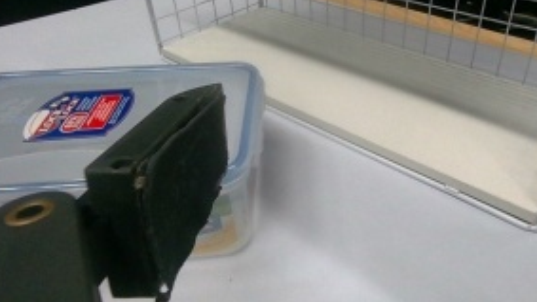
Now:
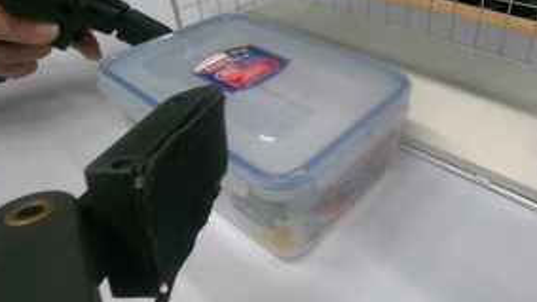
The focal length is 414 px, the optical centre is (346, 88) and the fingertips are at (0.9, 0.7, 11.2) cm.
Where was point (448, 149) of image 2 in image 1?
[420, 160]
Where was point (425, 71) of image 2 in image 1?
[399, 83]
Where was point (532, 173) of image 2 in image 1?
[499, 183]
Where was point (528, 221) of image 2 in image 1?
[492, 228]
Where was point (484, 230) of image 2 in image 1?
[451, 238]
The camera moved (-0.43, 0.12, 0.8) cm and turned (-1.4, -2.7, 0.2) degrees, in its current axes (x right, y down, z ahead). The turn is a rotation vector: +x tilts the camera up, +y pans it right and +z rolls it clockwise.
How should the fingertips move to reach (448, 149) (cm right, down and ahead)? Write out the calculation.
In image 1: (420, 160)
Lens distortion: small
Corrected for the turn = (420, 160) rotated by (1.4, 2.7, -0.2) degrees = (440, 150)
Parallax in x = 440 - 448 = -8 px, too small to triangulate
Estimated depth ≈ 28.6 cm
Right of the camera = (x - centre x) · depth / focal length = (448 - 346) · 28.6 / 414 = 7.0 cm
Down from the camera = (y - centre y) · depth / focal length = (149 - 88) · 28.6 / 414 = 4.2 cm
Offset = (right, down, depth) - fingertips = (7.0, 4.2, 28.6) - (0.9, 0.7, 11.2) = (6.1, 3.5, 17.4) cm
Between the fingers? no
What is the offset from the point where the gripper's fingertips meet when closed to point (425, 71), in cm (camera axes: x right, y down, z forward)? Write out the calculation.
In image 1: (399, 83)
Lens distortion: small
Corrected for the turn = (399, 83) rotated by (1.4, 2.7, -0.2) degrees = (419, 73)
Parallax in x = 419 - 425 = -6 px, too small to triangulate
Estimated depth ≈ 37.3 cm
Right of the camera = (x - centre x) · depth / focal length = (425 - 346) · 37.3 / 414 = 7.1 cm
Down from the camera = (y - centre y) · depth / focal length = (71 - 88) · 37.3 / 414 = -1.5 cm
Offset = (right, down, depth) - fingertips = (7.1, -1.5, 37.3) - (0.9, 0.7, 11.2) = (6.2, -2.2, 26.1) cm
Between the fingers? no
